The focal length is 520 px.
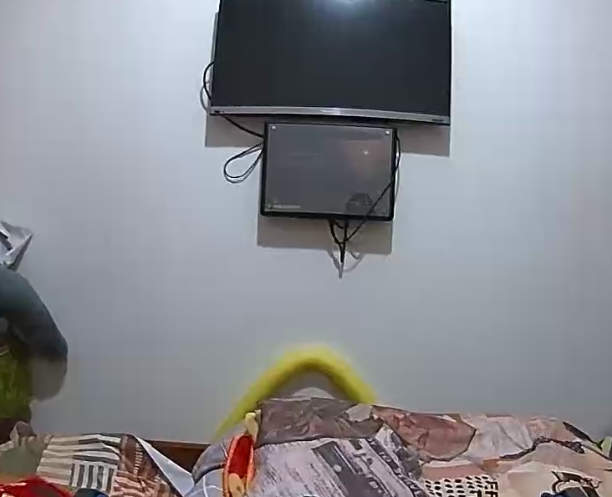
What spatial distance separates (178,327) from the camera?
1607mm

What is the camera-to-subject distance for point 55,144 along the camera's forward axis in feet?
5.235

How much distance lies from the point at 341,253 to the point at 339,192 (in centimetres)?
19.8

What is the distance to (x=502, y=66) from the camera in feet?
5.057

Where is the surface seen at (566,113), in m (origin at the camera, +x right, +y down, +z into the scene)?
(0.859, -0.494, 1.542)

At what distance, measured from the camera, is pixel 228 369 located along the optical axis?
1606mm

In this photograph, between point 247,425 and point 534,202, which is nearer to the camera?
point 247,425

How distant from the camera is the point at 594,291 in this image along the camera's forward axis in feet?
5.128

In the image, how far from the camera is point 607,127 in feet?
5.048

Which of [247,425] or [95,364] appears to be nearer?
[247,425]

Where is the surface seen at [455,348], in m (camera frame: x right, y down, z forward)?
(0.483, 0.315, 1.587)

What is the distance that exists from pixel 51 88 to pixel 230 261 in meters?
0.906

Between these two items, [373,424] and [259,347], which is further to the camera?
[259,347]

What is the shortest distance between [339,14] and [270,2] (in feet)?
0.706

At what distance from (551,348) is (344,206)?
2.780 feet

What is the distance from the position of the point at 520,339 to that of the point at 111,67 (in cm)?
164.1

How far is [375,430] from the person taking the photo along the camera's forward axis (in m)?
0.835

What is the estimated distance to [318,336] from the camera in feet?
5.241

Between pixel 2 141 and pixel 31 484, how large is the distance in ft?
4.763

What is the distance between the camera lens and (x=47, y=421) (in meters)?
1.632

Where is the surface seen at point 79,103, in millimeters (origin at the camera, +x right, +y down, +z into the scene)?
(-761, -522, 1588)
